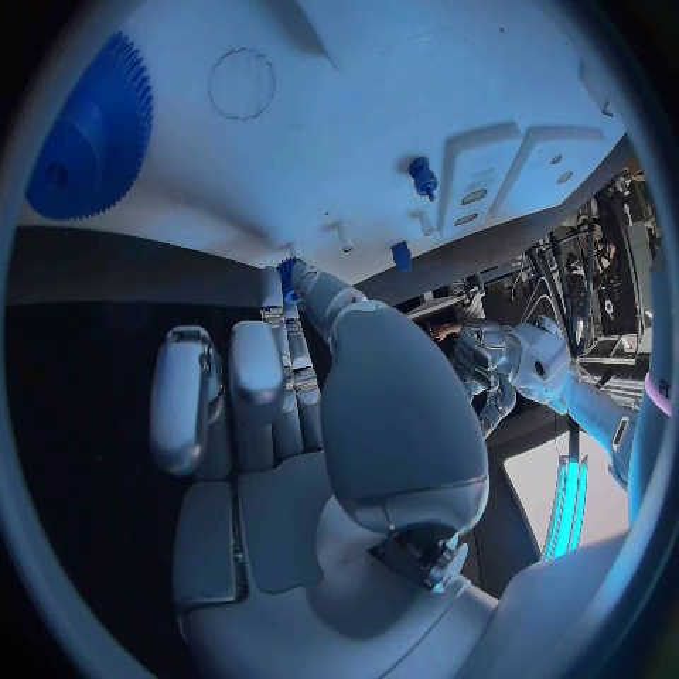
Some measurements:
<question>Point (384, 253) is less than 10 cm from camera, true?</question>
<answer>no</answer>
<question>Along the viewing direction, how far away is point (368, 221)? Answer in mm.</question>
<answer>about 144 mm</answer>
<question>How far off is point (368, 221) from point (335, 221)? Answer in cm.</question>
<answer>about 3.0 cm</answer>
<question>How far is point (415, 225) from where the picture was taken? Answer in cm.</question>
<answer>about 16.5 cm</answer>
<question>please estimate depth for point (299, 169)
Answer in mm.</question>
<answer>about 81 mm</answer>
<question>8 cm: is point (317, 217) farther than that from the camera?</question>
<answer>yes</answer>
